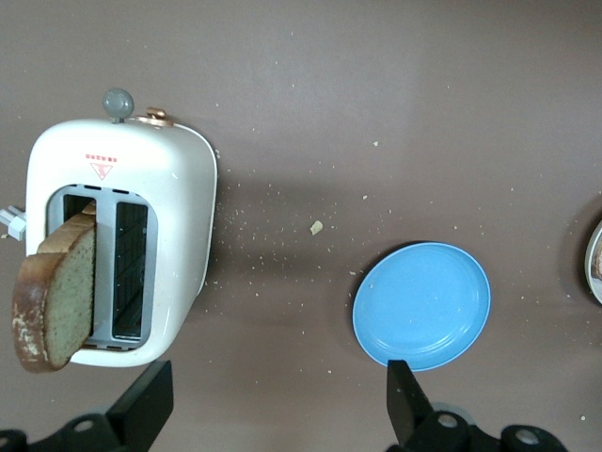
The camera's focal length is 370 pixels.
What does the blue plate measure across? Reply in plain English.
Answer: The blue plate: about 7.8 inches.
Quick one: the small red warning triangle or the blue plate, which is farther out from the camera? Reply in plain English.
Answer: The blue plate is further.
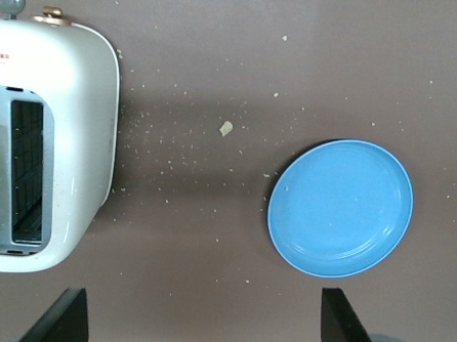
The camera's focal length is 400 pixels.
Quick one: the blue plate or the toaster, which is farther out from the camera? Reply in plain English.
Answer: The blue plate is further.
